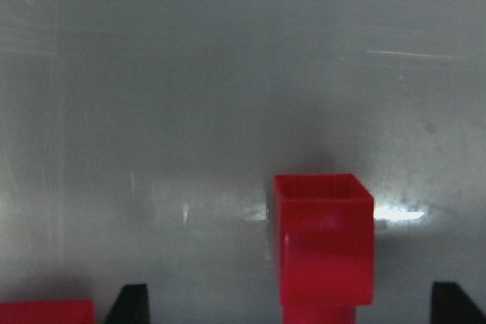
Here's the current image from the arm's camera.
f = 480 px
Question: Find the gripper displacement, left-right and up-down in the camera view, that aligns it with the red block at (325, 233). A rough figure will do.
Answer: right by 10 mm, up by 21 mm

